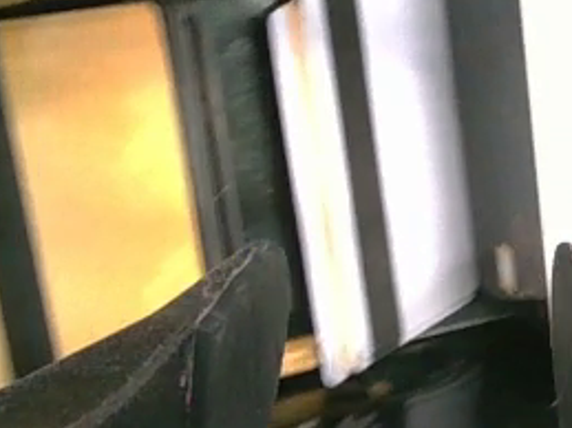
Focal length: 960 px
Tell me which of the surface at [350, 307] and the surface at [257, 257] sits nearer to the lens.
The surface at [257, 257], it seems.
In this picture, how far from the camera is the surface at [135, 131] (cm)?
22.1 centimetres or so.
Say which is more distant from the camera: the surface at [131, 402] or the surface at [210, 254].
the surface at [210, 254]
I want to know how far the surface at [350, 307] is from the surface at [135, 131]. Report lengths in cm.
Best guess: 6.2 centimetres.
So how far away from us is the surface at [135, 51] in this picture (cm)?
Somewhere near 21.7 centimetres.
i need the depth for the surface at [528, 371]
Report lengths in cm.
I'd estimate 21.7 centimetres.
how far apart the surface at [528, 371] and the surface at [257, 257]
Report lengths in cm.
10.4 centimetres or so.
